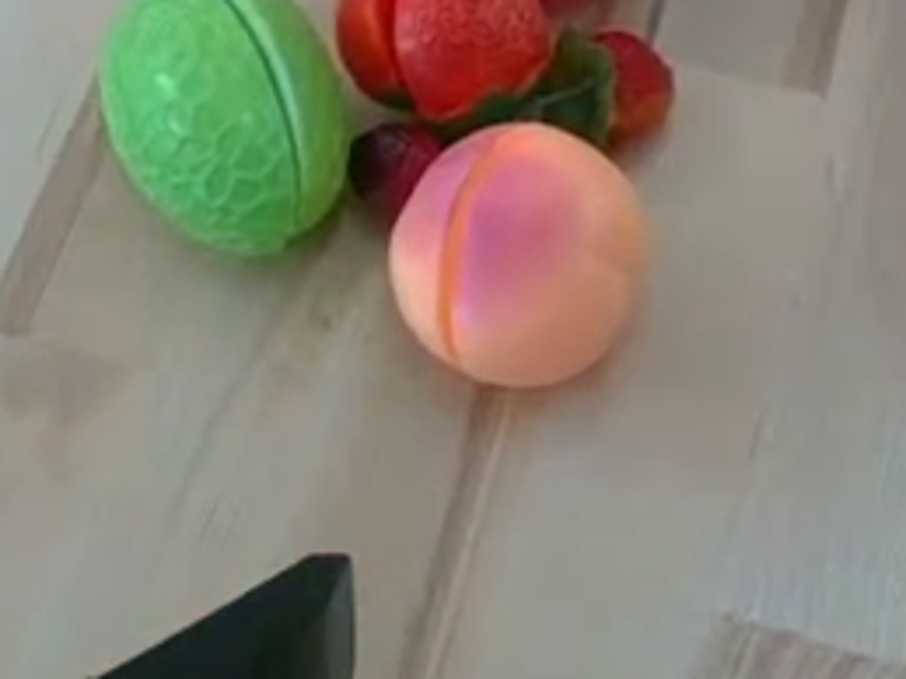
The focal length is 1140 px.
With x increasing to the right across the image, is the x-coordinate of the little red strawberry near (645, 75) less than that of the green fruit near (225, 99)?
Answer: No
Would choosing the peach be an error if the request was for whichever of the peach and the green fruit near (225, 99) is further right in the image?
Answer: No
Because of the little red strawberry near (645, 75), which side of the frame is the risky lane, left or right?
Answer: Right
